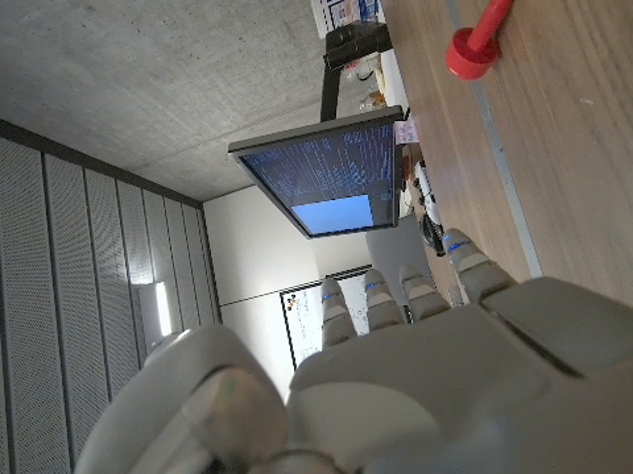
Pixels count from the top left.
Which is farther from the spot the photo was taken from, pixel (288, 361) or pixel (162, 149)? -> pixel (288, 361)
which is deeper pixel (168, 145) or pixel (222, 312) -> pixel (222, 312)
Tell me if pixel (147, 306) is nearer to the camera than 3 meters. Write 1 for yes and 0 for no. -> 1
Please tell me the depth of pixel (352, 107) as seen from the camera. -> 1.86 meters
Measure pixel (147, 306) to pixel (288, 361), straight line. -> 1.06 meters
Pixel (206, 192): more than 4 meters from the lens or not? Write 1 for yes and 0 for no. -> 0
